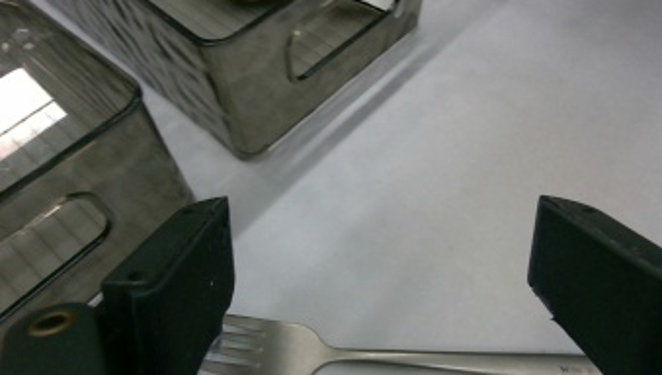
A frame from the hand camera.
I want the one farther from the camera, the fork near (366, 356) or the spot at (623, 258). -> the fork near (366, 356)
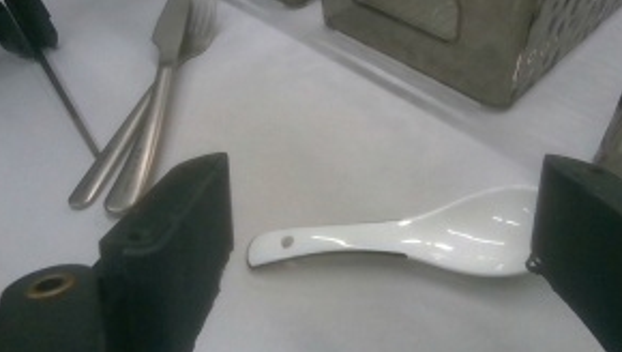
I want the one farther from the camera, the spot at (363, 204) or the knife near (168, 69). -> the knife near (168, 69)
